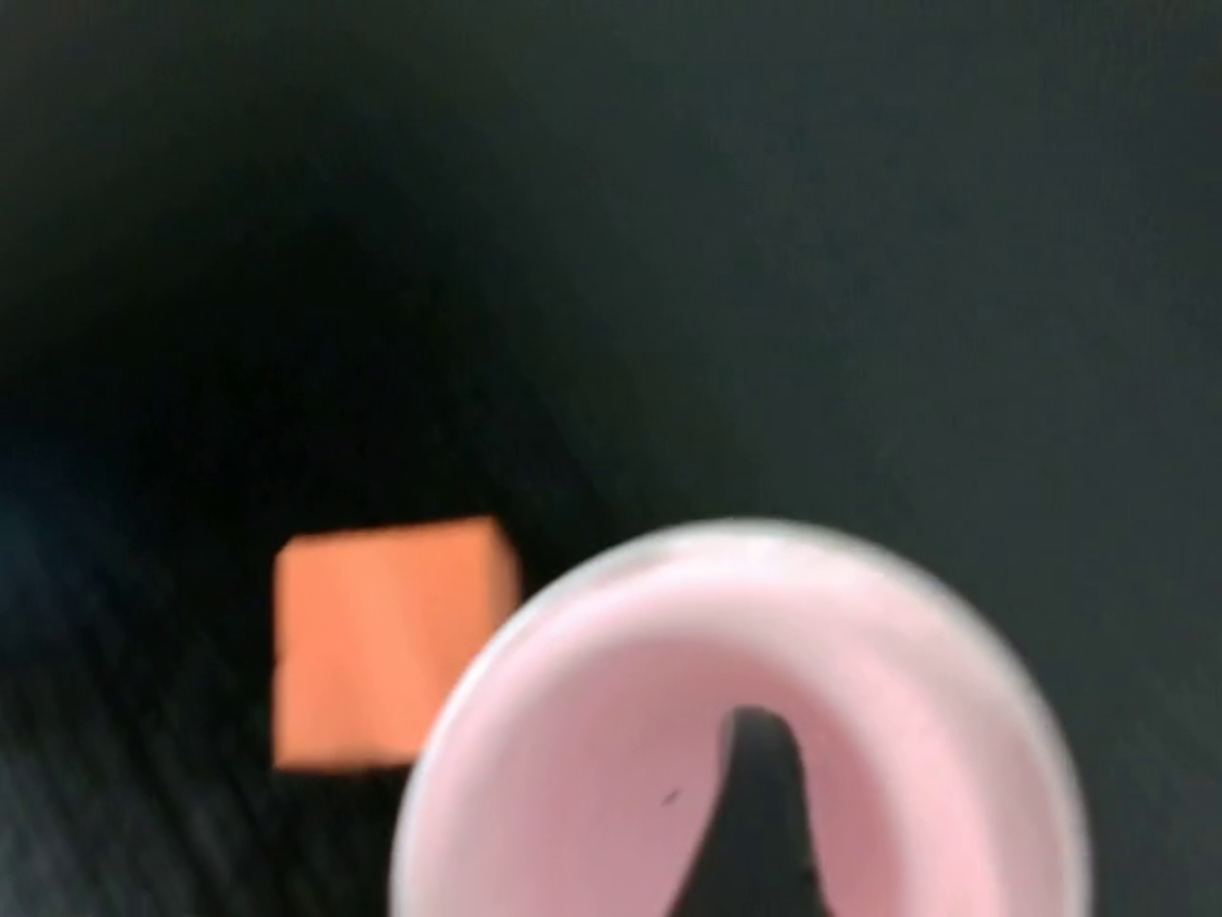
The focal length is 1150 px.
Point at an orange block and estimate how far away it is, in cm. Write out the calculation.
Pixel: (384, 610)
Endpoints: (396, 528), (396, 765)
Apparent size = 765 − 528 = 237 px
True size ≈ 4.0 cm
Depth = focal length × true size ÷ apparent size = 1150 × 4.0 ÷ 237 = 19.4 cm
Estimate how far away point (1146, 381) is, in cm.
22.0
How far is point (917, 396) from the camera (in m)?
0.22
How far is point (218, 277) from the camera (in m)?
0.23
